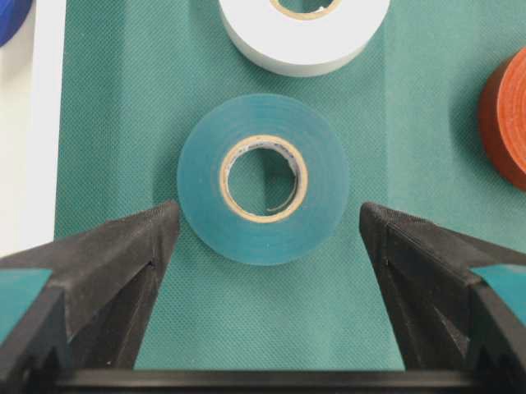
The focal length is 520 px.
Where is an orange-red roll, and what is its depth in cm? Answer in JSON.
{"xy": [505, 115], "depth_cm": 22.3}
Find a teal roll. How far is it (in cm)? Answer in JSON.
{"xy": [263, 176], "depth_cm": 23.5}
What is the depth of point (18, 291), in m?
0.092
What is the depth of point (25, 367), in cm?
8.7
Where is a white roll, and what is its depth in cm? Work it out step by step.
Location: (304, 34)
Opposite edges: (230, 38), (371, 38)
Span in the image = 371 − 230 = 141 px
Real span ≈ 6.1 cm
Distance from the camera = focal length × real span ÷ span in the image = 520 × 6.1 ÷ 141 = 22.5 cm
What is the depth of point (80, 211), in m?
0.230
